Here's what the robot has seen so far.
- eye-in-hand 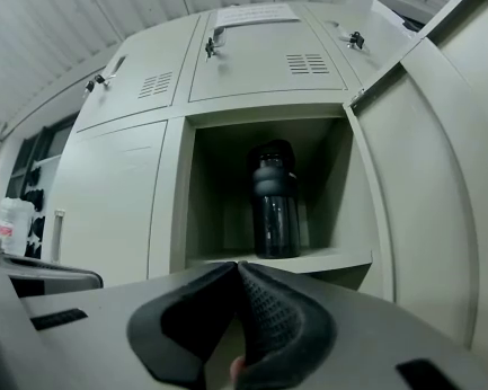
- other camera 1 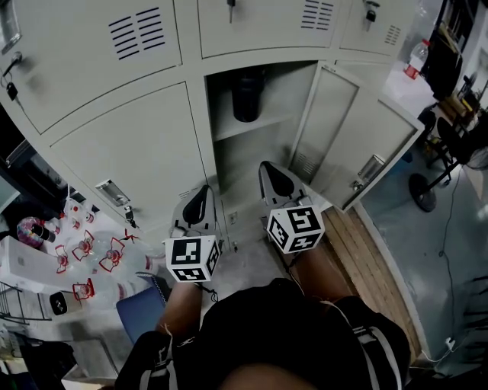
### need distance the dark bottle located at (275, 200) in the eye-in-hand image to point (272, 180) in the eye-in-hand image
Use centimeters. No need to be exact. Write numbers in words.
three centimetres

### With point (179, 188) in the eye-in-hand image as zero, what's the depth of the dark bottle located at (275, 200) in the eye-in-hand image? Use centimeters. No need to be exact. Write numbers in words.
six centimetres

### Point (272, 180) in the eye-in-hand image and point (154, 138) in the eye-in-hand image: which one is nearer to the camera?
point (154, 138) in the eye-in-hand image

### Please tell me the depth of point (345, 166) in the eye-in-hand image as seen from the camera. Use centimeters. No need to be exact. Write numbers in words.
twenty-nine centimetres

